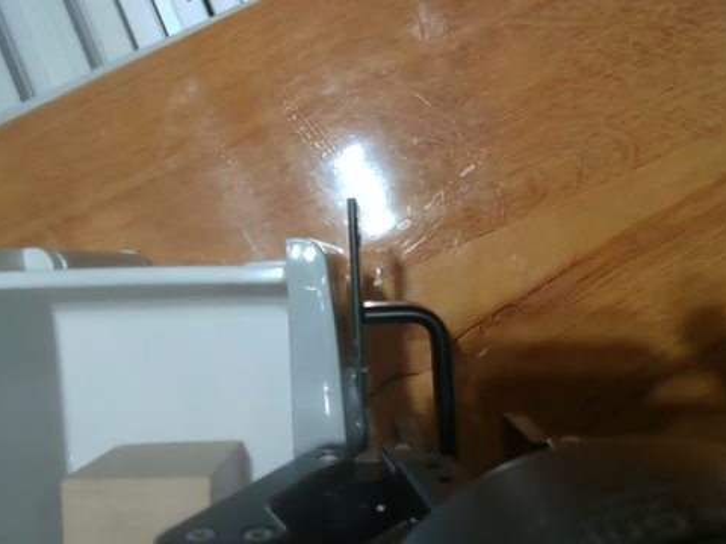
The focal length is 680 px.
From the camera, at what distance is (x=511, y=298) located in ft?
1.209

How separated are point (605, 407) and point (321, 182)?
19.4cm

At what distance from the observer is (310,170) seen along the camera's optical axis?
0.373 meters

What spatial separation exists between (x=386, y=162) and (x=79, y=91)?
6.96 inches

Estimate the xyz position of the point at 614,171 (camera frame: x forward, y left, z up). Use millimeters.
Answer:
(364, -132, 53)

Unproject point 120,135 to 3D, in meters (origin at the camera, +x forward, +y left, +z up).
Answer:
(0.380, 0.136, 0.076)

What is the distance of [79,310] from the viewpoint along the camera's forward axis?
272mm

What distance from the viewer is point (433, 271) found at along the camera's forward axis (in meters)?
0.370

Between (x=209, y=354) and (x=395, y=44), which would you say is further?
(x=395, y=44)

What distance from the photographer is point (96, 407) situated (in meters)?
0.275

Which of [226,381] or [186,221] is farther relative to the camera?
[186,221]

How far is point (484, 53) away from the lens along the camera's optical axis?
36.7 cm

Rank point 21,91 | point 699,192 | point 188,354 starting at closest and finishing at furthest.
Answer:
point 188,354, point 699,192, point 21,91

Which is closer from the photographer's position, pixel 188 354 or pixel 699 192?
pixel 188 354

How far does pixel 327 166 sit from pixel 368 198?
1.12 inches

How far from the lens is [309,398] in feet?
0.591

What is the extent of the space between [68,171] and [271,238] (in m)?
0.121

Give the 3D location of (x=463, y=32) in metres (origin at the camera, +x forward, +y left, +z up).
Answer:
(0.367, -0.053, 0.128)

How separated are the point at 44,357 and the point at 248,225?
0.139 meters

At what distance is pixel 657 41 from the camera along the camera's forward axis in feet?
1.187

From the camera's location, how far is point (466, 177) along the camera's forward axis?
36.8cm

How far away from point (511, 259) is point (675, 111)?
0.113 m

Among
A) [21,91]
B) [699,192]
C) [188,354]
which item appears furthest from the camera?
[21,91]
